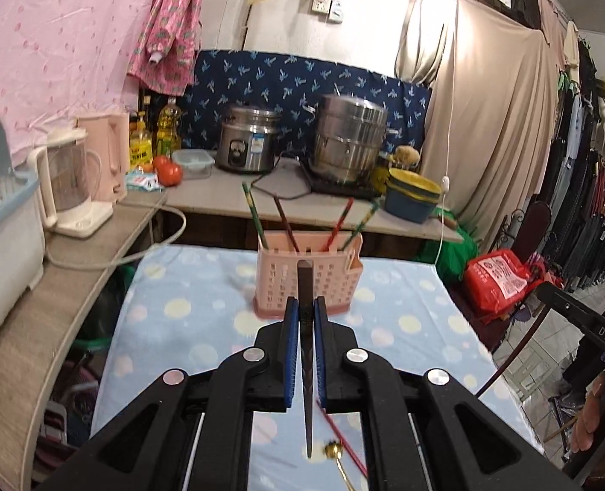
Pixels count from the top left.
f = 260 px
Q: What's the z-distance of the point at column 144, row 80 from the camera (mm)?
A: around 774 millimeters
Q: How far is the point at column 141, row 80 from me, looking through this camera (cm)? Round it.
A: around 76 centimeters
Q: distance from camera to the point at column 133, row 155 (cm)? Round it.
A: around 74 centimeters
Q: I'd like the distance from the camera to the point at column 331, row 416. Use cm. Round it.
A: around 31 centimeters
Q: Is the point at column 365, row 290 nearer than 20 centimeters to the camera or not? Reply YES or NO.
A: NO
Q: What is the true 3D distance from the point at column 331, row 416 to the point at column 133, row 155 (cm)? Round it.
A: around 94 centimeters
